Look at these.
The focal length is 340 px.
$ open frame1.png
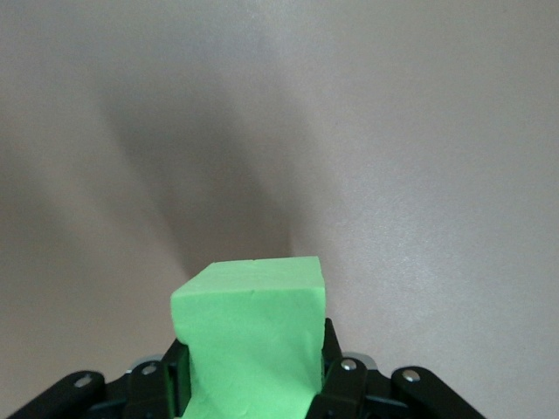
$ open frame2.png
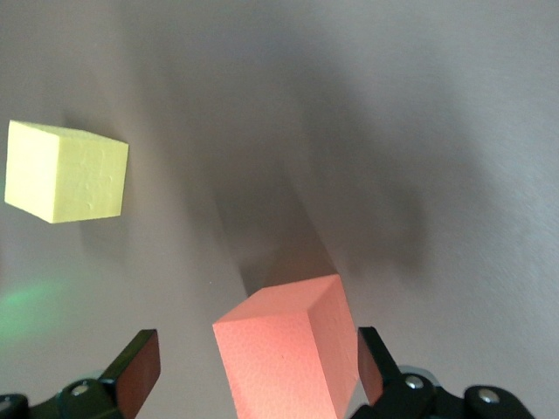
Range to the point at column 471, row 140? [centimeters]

17.9

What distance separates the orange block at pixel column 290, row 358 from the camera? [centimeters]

16.9

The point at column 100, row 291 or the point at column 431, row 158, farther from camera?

point at column 100, row 291

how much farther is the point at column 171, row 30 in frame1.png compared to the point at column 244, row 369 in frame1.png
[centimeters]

9.7

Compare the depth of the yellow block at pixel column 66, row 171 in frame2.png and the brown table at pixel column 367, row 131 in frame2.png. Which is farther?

yellow block

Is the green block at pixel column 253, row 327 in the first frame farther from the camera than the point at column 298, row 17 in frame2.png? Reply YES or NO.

NO

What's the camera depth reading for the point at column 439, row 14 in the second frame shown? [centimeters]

17.8

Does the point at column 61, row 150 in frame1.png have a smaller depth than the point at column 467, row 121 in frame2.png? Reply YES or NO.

NO

